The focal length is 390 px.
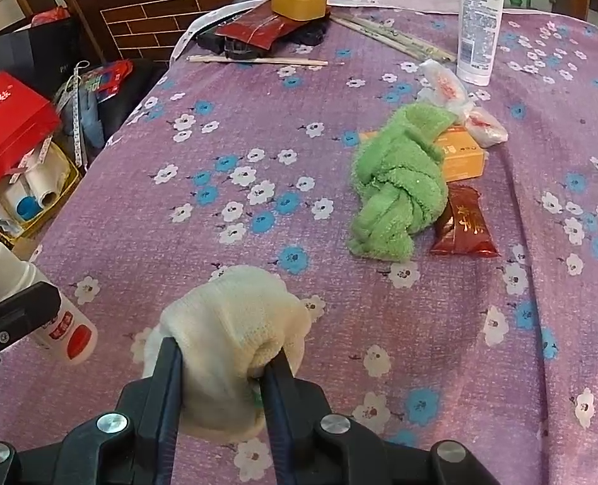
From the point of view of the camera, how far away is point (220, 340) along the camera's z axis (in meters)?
0.107

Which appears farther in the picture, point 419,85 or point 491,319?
point 419,85

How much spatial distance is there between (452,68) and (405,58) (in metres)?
0.062

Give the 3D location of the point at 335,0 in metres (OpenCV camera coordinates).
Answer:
(0.079, -0.395, 0.551)

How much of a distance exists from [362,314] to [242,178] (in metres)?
0.166

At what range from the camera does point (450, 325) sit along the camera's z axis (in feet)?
0.791

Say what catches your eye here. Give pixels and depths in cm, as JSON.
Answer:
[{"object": "knotted green cloth", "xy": [398, 186], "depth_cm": 25.0}, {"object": "balled white cloth wad", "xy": [234, 337], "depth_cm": 10.7}, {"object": "yellow tub", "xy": [297, 1], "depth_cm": 43.7}, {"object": "orange box", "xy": [461, 157], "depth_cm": 30.0}, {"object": "red snack packet", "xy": [464, 223], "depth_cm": 25.3}, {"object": "standing white tube", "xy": [480, 16], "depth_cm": 34.2}]

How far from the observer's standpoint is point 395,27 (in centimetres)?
49.9

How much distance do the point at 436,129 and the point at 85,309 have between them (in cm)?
32.5

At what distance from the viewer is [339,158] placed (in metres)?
0.346

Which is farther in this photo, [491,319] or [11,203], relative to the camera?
[11,203]

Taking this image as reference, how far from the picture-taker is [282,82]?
1.426 ft

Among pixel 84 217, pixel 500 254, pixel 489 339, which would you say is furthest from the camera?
pixel 84 217

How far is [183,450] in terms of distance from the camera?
0.205 m

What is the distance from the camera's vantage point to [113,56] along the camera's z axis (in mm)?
1110

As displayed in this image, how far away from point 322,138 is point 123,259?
21.4 cm

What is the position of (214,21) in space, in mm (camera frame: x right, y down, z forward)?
(-110, -331, 501)

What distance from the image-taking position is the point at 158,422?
7.5cm
